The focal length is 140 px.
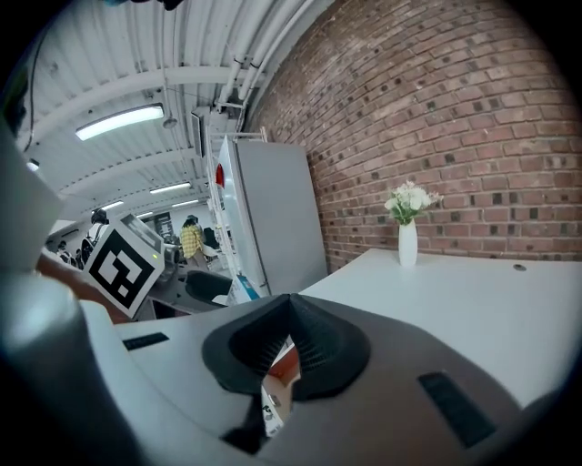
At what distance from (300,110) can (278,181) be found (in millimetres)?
709

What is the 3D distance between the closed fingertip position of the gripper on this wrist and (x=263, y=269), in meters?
0.696

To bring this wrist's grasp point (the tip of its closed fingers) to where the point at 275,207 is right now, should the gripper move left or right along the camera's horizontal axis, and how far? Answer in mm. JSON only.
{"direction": "left", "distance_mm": 82}

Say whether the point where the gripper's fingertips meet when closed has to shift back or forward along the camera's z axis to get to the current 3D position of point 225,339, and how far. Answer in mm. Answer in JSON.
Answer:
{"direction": "back", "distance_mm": 61}

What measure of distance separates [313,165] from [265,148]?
40.2cm

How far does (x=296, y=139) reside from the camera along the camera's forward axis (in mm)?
1060

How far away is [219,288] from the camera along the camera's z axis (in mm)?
208

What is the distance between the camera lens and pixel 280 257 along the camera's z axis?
0.824m

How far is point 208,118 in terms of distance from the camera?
151.1cm

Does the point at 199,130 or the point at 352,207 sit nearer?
the point at 352,207

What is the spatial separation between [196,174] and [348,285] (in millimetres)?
4668

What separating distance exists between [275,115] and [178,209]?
398.0 cm

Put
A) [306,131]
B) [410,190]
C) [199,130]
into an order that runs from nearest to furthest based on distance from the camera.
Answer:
[410,190]
[306,131]
[199,130]

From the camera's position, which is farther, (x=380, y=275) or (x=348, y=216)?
(x=348, y=216)

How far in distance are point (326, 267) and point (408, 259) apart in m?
0.765

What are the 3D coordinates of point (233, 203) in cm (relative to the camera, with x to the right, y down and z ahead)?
(-33.1, -15.5, 74.8)

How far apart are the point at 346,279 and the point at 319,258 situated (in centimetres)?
49.0

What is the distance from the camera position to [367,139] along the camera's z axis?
0.603 metres

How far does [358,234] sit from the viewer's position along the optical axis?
2.708 feet

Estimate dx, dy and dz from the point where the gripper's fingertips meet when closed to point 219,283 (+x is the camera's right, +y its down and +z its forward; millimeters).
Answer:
(-113, 36, 102)

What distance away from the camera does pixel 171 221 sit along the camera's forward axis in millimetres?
3363

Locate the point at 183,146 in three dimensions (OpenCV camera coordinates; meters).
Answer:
(-2.370, -1.836, 2.292)

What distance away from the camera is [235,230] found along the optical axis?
34.28 inches

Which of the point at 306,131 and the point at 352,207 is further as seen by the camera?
the point at 306,131

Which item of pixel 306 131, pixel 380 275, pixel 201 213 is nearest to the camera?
pixel 380 275

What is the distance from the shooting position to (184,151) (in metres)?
2.422

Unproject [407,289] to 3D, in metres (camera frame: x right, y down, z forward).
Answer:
(0.379, 0.193, 0.347)
